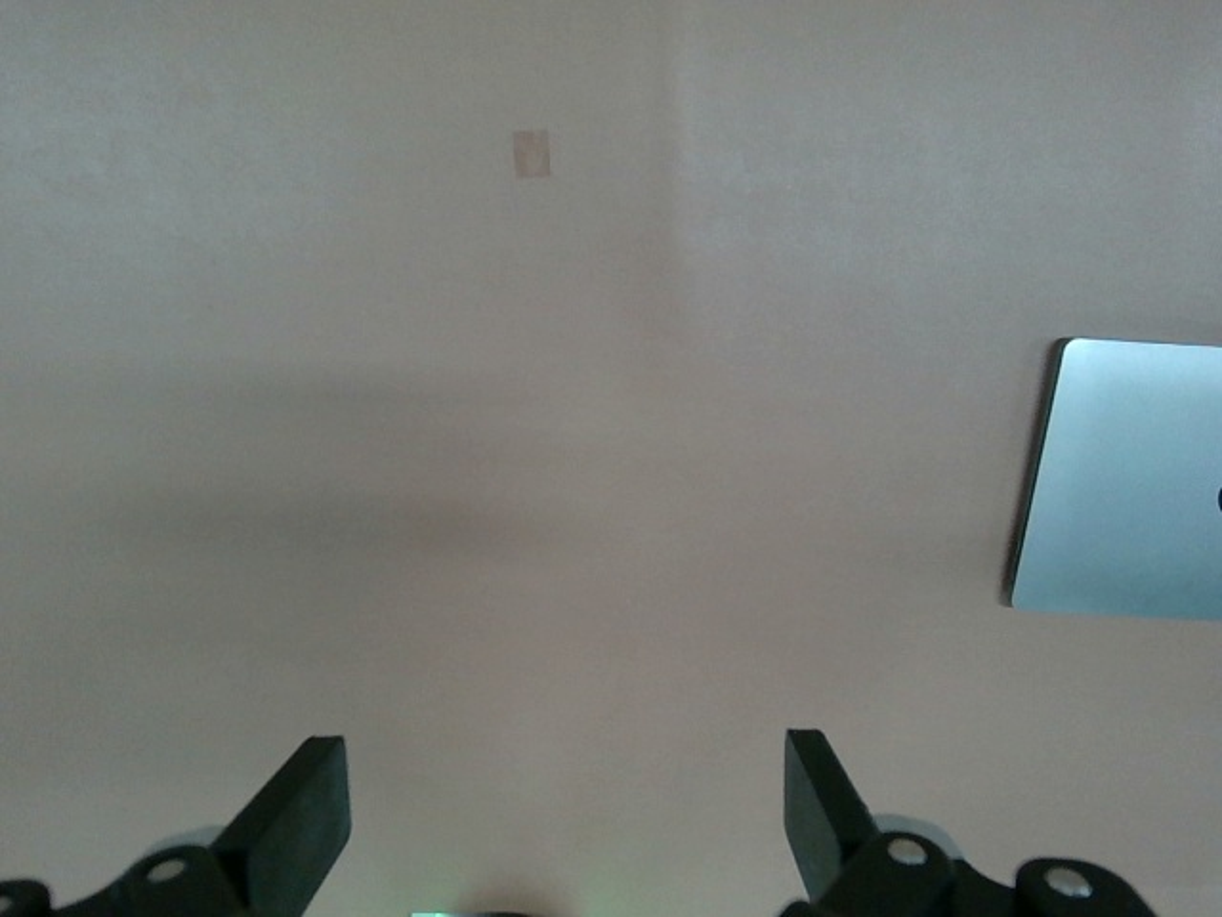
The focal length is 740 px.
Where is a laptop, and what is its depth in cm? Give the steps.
Location: (1121, 507)
Opposite edges: (1114, 613), (1130, 342)
Size in the image = sqrt((1130 - 1114)^2 + (613 - 342)^2) = 271 px
True size ≈ 21.0 cm
Depth = focal length * true size / size in the image = 740 * 21.0 / 271 = 57.3 cm
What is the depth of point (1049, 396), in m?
0.535
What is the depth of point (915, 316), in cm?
52.1
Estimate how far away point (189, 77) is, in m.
0.481
